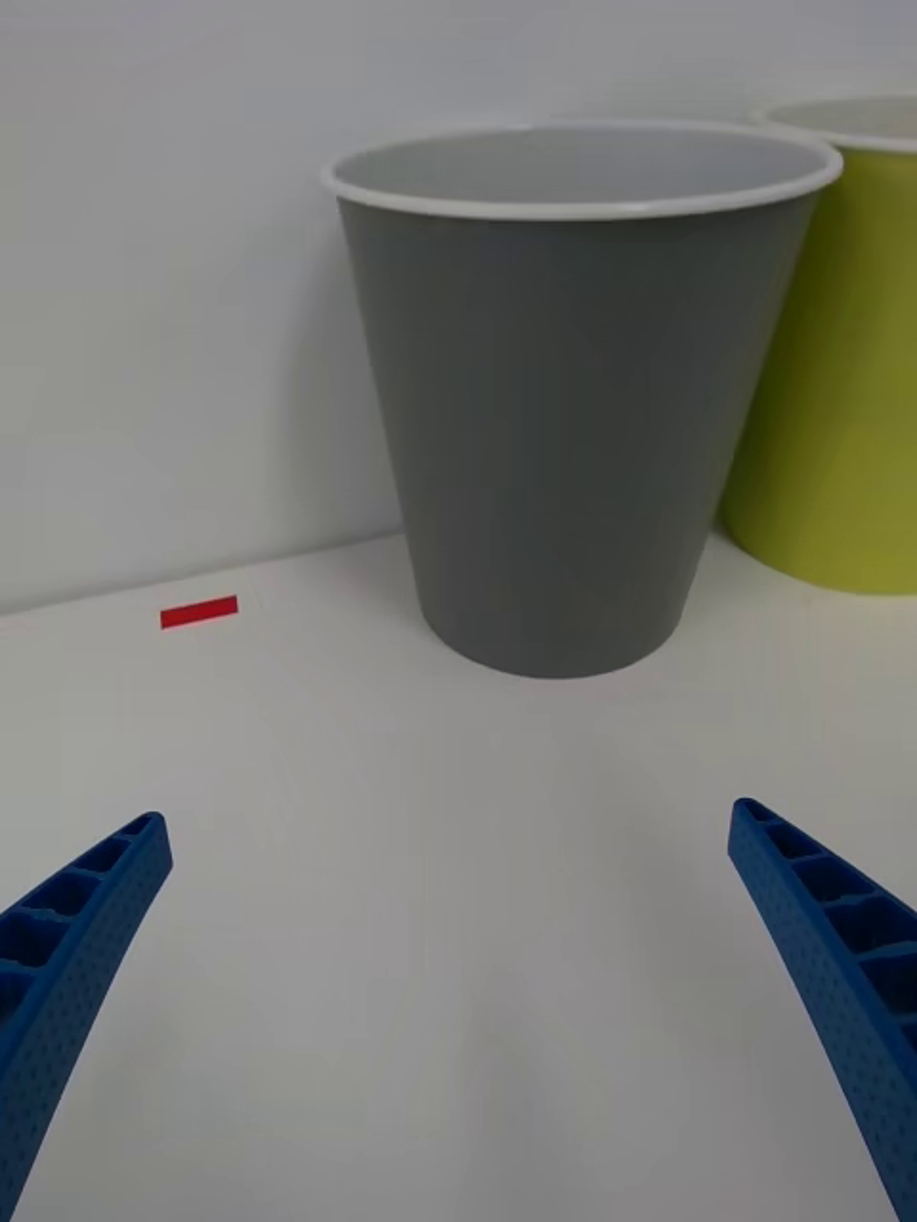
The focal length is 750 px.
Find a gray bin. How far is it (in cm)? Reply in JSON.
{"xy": [562, 403], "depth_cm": 29.1}
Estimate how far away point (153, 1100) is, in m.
0.249
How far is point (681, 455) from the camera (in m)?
0.318
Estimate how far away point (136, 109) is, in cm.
33.8
